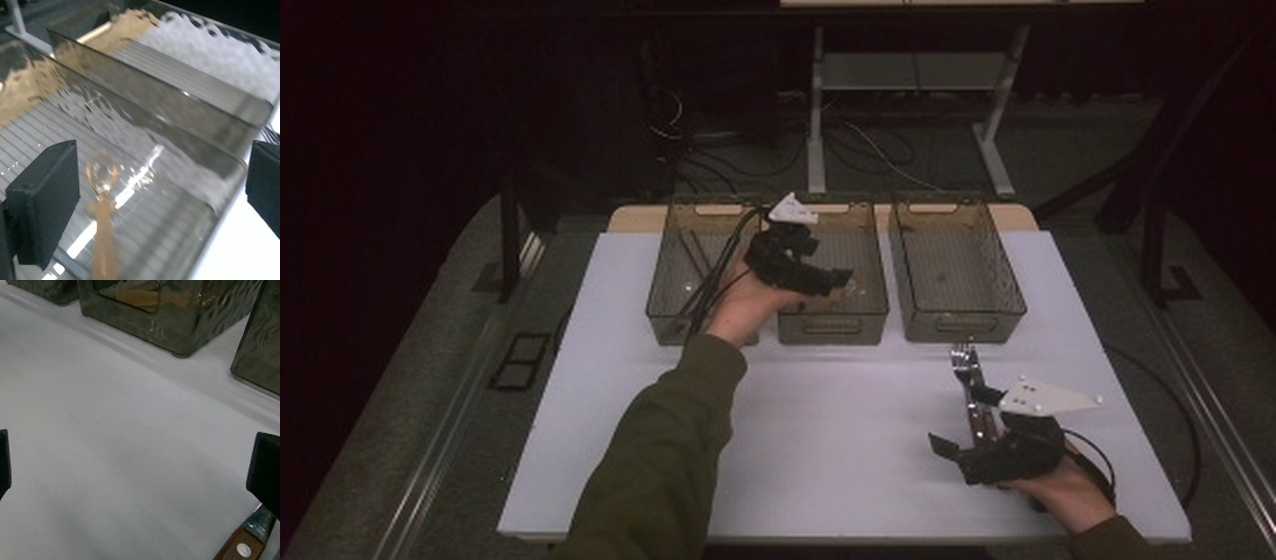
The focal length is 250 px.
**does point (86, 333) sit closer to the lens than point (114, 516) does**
no

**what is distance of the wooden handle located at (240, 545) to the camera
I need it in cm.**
12.4

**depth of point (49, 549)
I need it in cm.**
12.2

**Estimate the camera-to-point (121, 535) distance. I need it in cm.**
13.0

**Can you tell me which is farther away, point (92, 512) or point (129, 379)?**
point (129, 379)

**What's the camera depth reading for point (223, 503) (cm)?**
14.5

